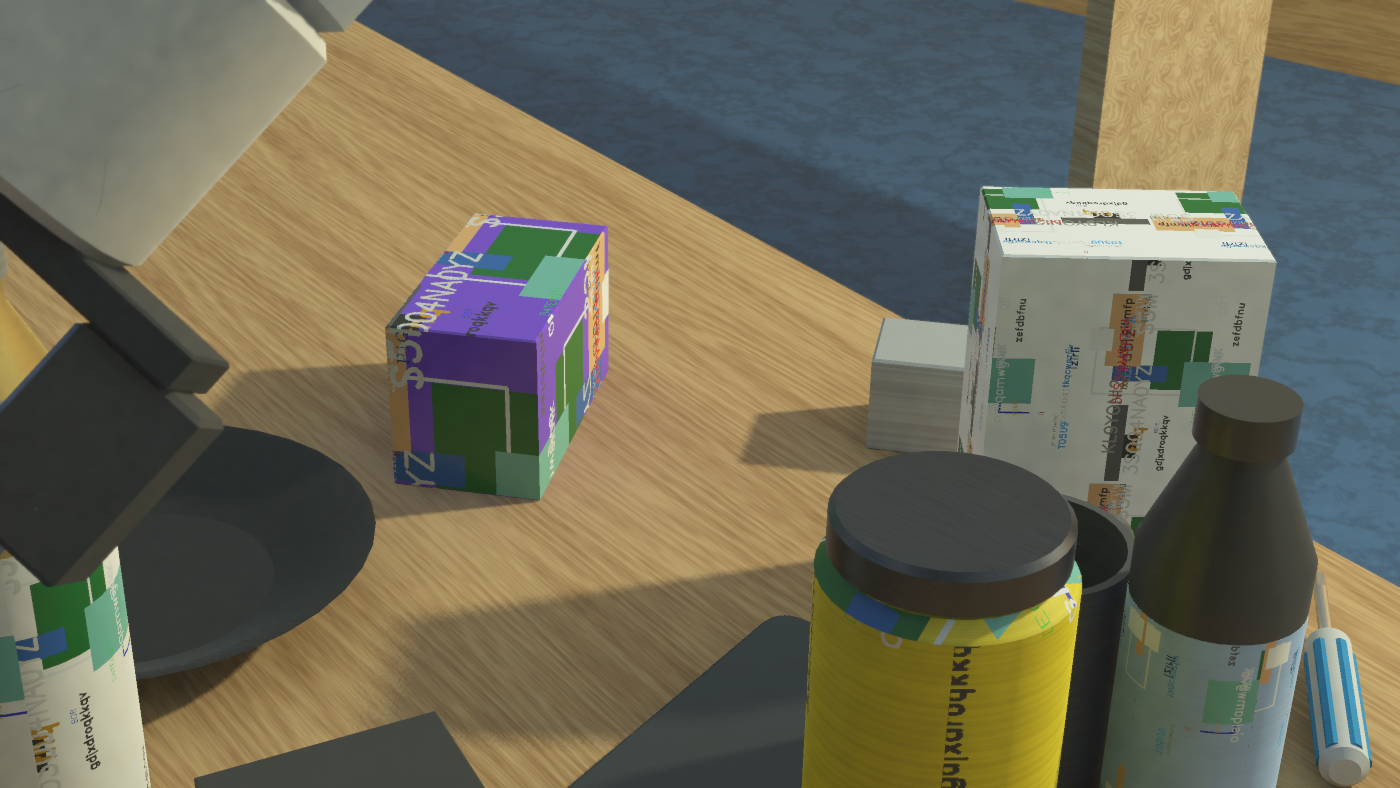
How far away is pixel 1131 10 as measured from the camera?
2.218 meters

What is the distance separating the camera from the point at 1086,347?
0.711 metres

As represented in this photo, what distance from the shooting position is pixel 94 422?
0.264m

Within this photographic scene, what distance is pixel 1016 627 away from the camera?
0.531 metres

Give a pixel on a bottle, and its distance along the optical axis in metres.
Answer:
[1216, 603], 0.581 metres

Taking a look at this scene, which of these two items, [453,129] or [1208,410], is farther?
[453,129]

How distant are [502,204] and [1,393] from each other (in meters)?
0.600

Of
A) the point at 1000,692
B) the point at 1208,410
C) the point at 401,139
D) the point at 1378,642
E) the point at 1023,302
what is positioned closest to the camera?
the point at 1000,692

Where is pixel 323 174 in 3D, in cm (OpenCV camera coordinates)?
(-22.2, -12.9, 117.5)

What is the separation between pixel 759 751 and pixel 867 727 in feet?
0.467

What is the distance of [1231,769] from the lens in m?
0.608

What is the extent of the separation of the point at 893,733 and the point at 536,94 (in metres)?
2.862

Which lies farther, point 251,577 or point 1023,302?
point 251,577

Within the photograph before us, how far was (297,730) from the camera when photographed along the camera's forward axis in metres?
0.705

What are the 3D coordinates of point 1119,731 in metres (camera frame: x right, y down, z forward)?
(0.131, 0.106, 0.625)

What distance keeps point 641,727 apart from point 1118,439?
0.202 meters

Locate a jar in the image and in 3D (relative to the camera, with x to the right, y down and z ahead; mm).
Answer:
[941,627], at (64, 62, 529)

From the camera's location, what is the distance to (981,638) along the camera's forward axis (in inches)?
20.80

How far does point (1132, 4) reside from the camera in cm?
221.5
